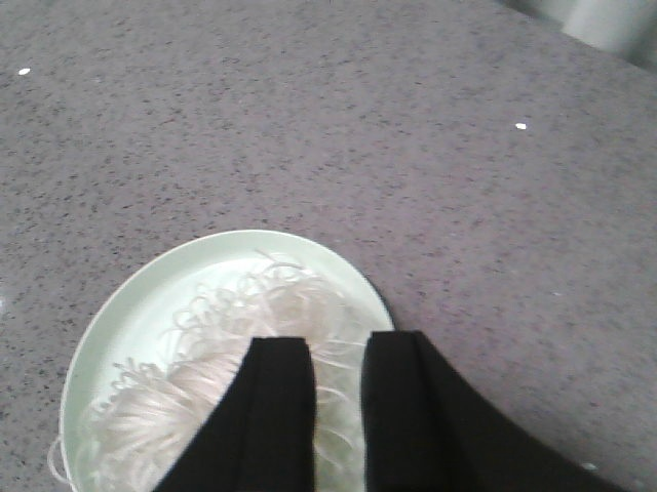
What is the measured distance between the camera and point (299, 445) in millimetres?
74

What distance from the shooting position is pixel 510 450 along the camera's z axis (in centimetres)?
6.9

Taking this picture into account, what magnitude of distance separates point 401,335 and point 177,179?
290 mm

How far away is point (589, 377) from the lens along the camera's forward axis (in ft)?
0.938

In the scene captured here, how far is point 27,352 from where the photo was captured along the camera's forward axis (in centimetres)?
31.1

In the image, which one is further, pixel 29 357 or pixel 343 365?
pixel 29 357

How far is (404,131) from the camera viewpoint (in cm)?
37.4

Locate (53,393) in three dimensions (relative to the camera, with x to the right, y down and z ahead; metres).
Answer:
(-0.159, 0.093, 0.298)

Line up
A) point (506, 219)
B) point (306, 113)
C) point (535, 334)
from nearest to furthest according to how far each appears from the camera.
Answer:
point (535, 334) → point (506, 219) → point (306, 113)

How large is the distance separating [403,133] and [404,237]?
0.087 m

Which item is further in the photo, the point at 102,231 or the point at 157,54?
the point at 157,54

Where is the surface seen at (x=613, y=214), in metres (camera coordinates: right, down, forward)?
(0.188, -0.013, 0.333)

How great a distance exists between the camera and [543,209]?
0.337 metres

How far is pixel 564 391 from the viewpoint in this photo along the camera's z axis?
0.929ft

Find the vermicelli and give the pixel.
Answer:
(155, 411)

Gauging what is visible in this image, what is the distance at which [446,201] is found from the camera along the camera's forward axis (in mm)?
343

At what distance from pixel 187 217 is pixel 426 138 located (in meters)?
0.180

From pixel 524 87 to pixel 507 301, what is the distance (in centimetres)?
17.7
